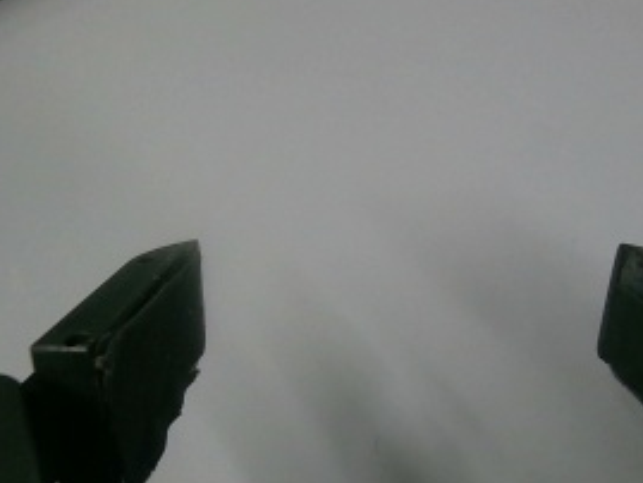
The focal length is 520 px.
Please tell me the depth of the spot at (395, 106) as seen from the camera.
I'd estimate 22.0 centimetres.
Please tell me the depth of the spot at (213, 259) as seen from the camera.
I'd estimate 19.3 centimetres.
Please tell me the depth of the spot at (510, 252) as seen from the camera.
I'd estimate 16.5 centimetres.
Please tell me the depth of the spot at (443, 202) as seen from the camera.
I'd estimate 18.4 centimetres.
